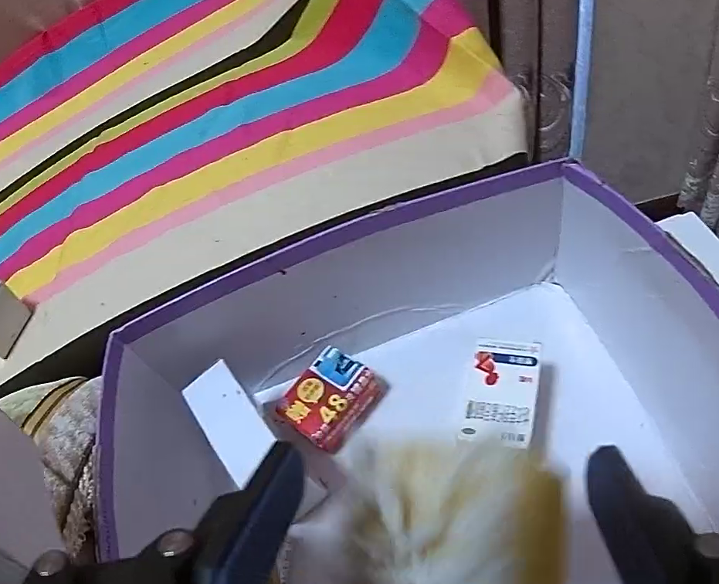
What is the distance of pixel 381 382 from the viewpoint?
12.58 inches

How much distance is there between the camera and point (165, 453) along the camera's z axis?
0.855 feet

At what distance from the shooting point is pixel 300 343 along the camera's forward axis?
31.1cm

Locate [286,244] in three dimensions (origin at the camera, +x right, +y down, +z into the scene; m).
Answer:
(-0.042, -0.027, 0.272)

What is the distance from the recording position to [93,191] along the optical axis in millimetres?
397

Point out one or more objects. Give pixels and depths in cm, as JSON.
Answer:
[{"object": "striped cloth", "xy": [170, 96], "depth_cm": 49.9}, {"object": "plain white carton", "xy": [228, 421], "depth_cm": 25.6}, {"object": "white medicine carton", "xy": [502, 398], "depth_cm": 25.0}, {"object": "red carton", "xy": [332, 405], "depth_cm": 28.8}, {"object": "purple-rimmed box", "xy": [671, 356], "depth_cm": 22.1}]

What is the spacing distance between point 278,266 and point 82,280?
0.565 ft

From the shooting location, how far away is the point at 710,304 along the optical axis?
0.600 ft

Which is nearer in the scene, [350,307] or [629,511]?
[629,511]

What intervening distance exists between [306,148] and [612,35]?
1.870 ft

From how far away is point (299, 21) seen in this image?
47.7cm

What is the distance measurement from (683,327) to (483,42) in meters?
0.256

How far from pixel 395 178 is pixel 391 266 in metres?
0.054

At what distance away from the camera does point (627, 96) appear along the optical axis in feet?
2.225

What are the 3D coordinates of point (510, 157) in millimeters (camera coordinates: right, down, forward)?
(91, -85, 276)

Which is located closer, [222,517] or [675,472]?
[222,517]

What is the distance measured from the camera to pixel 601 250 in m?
0.260

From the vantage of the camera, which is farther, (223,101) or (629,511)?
(223,101)
